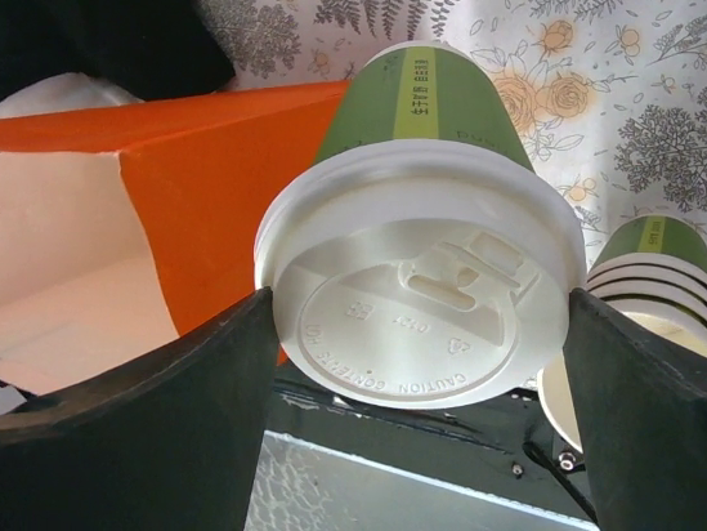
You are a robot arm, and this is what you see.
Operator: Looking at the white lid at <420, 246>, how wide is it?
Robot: Roughly 3.2 in
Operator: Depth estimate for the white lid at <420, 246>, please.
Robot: Roughly 5.0 in
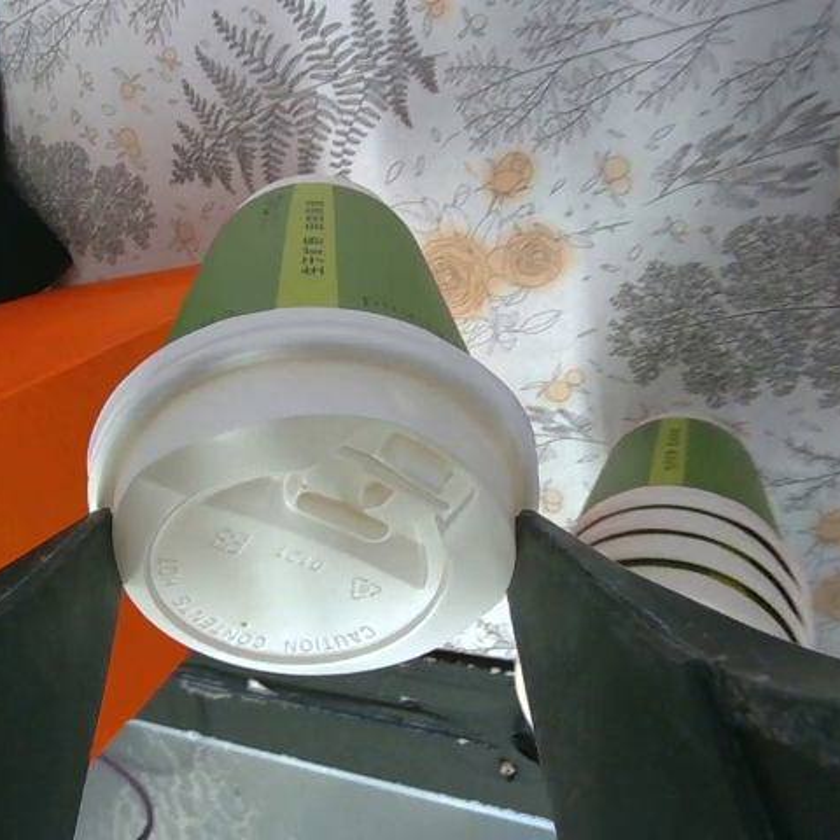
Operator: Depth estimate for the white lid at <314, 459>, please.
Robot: Roughly 5.0 in
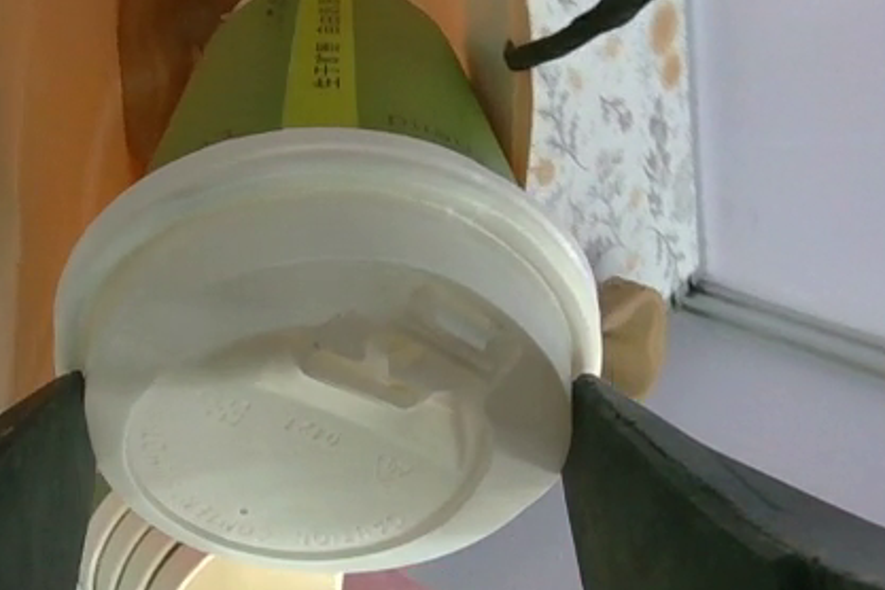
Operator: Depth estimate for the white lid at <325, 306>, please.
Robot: Roughly 4.8 in
